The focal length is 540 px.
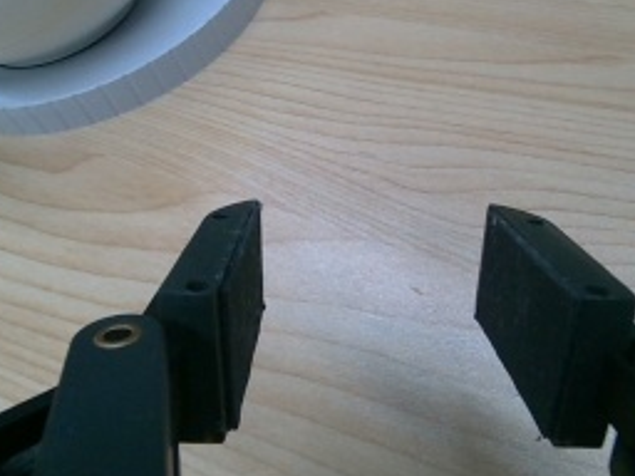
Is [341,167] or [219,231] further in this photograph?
[341,167]

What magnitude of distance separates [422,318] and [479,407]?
0.027 m

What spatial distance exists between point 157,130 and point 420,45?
10.4cm

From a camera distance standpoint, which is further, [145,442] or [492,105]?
[492,105]

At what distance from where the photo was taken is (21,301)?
17.5cm

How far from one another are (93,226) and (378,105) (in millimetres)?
107

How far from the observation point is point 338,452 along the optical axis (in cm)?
13.1

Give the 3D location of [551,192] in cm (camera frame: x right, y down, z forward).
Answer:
(6.9, -1.4, 15.7)

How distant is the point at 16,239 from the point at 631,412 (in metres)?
0.190

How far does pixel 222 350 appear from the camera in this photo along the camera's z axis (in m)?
0.078

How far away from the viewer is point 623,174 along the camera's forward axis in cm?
15.5

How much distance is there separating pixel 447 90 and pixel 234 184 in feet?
0.265

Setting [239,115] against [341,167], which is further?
[239,115]

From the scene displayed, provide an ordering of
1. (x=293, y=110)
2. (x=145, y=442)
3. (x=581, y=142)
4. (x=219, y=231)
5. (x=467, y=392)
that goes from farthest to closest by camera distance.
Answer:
1. (x=293, y=110)
2. (x=581, y=142)
3. (x=467, y=392)
4. (x=219, y=231)
5. (x=145, y=442)

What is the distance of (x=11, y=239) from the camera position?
190 millimetres

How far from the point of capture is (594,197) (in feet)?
0.503

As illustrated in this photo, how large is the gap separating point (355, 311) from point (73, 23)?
0.148 m

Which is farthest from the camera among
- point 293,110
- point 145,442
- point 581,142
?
point 293,110

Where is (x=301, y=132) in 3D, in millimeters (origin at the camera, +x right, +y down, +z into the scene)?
(-6, -37, 190)

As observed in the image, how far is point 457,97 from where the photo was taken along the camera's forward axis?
18.3cm

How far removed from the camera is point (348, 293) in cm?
15.3

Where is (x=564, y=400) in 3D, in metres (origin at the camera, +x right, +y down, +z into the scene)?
(0.036, 0.023, 0.077)

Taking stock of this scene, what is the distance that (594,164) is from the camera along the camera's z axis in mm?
159
